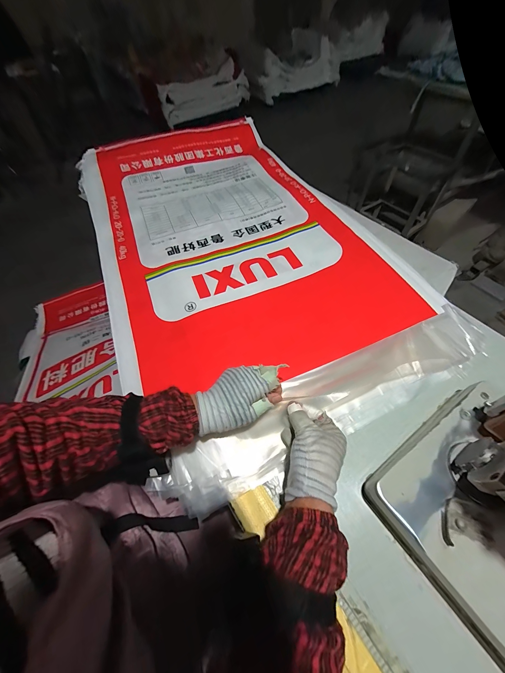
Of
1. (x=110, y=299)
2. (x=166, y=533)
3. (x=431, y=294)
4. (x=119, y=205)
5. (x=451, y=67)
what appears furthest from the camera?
(x=451, y=67)

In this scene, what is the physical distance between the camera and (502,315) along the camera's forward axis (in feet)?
4.653

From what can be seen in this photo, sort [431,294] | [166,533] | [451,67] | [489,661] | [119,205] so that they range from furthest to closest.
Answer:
[451,67] → [119,205] → [431,294] → [166,533] → [489,661]

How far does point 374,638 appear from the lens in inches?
10.98

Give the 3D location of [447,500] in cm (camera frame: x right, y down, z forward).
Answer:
(22.3, 18.8, 29.3)

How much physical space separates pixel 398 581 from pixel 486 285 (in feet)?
5.883

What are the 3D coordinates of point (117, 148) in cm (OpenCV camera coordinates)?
(-42.8, -59.4, 80.9)

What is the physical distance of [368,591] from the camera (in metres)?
0.298

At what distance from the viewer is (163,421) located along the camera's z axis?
0.319 metres

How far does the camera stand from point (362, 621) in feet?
0.933

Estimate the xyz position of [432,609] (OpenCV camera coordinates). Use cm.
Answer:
(19.9, 30.1, 28.2)

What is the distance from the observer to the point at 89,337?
3.003 feet

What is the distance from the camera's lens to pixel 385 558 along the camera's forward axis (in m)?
0.312

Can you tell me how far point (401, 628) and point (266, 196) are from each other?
32.30 inches

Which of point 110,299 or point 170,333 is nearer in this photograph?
point 170,333

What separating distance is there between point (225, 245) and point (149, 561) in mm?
584

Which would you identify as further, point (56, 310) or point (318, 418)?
point (56, 310)

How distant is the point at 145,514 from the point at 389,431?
1.279 ft

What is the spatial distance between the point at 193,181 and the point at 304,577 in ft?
3.002

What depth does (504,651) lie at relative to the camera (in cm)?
24.1

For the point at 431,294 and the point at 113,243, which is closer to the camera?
the point at 431,294

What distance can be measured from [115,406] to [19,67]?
2.648 metres

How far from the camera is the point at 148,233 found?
624 millimetres
